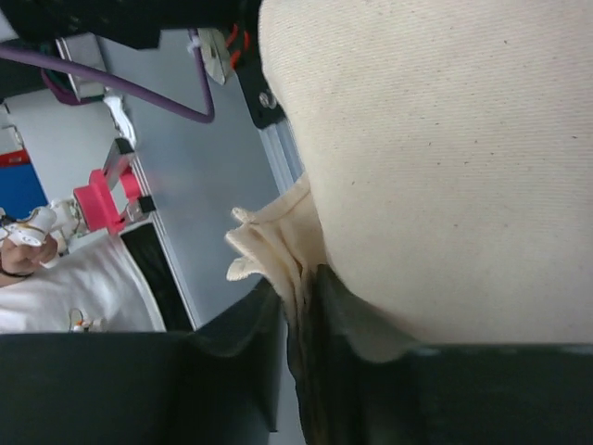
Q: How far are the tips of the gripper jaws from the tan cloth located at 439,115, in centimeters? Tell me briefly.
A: Approximately 8.0 cm.
